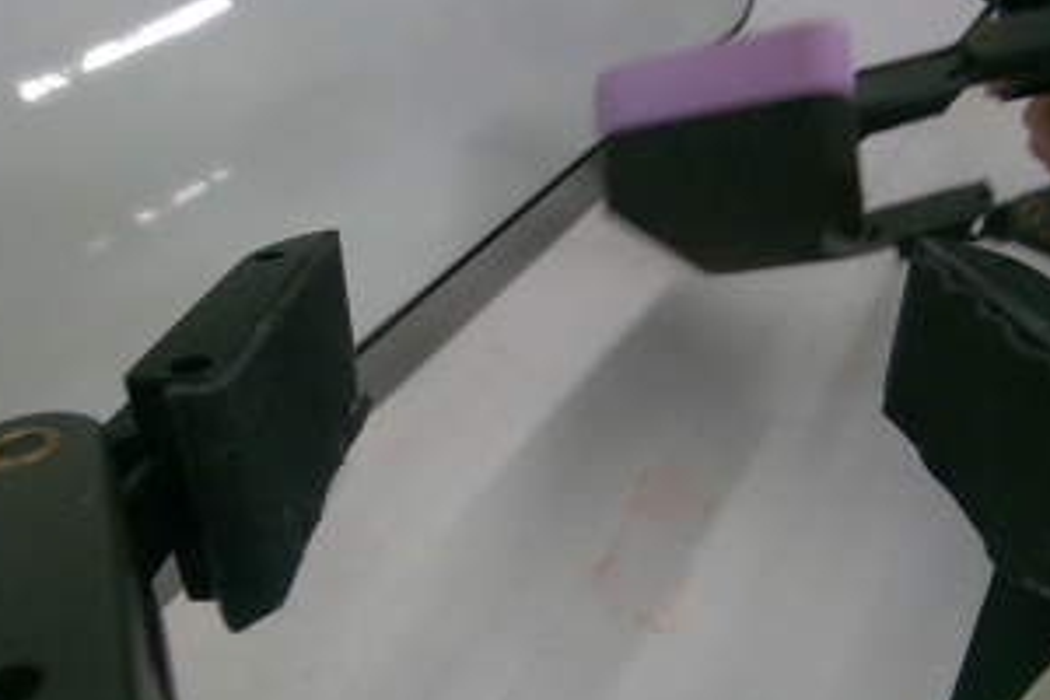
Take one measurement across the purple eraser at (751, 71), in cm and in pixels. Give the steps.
True size ≈ 4.8 cm
Edges: (595, 97), (847, 56)
Size in the image = sqrt((847 - 595)^2 + (97 - 56)^2) = 255 px
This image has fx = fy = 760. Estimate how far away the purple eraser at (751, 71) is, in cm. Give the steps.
Depth = focal length * true size / size in the image = 760 * 4.8 / 255 = 14.3 cm
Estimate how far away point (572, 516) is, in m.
0.224
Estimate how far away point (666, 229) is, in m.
0.169
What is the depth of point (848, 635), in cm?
23.1
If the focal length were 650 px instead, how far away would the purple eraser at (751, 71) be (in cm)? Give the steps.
Depth = focal length * true size / size in the image = 650 * 4.8 / 255 = 12.2 cm
